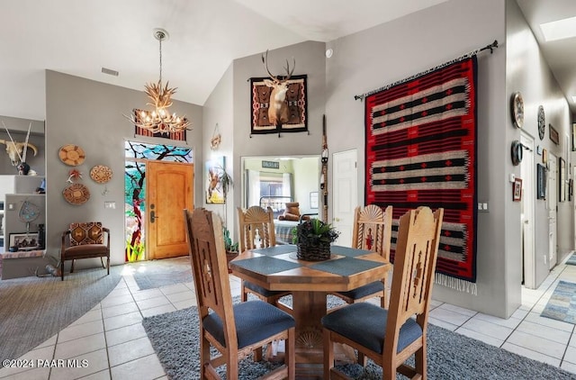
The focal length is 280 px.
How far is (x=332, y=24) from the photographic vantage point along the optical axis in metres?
4.17

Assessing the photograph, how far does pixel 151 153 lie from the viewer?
5691 mm

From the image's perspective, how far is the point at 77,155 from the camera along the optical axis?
4.77m

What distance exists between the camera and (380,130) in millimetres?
3832

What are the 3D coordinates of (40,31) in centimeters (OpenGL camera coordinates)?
(-342, 220, -383)

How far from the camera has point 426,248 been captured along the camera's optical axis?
1.53 m

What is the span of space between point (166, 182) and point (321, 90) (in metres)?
3.66

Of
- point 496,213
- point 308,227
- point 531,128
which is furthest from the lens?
point 531,128

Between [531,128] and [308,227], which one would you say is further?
[531,128]

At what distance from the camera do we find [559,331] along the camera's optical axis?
2.52 meters

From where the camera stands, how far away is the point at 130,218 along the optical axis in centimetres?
550

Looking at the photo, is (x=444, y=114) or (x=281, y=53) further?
(x=281, y=53)

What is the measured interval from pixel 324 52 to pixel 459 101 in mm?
2576

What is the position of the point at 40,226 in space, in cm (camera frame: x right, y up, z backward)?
(-435, -64, -487)

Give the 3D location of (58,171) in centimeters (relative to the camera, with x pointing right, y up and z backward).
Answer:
(-383, 31, -462)

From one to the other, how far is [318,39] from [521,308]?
4659 mm

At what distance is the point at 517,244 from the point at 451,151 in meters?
1.24

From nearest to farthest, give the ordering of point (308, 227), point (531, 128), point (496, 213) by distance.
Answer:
point (308, 227) < point (496, 213) < point (531, 128)

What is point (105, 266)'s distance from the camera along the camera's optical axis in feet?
16.6

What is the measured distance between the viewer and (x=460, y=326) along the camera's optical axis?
8.59 feet

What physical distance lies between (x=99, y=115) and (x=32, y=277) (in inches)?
114

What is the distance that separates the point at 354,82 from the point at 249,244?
303 cm

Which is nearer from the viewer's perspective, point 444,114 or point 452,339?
point 452,339
